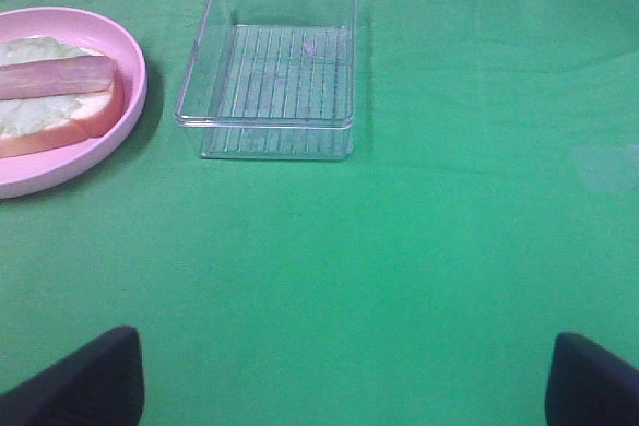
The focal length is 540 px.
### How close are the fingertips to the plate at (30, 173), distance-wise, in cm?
The fingertips are 38.6 centimetres from the plate at (30, 173).

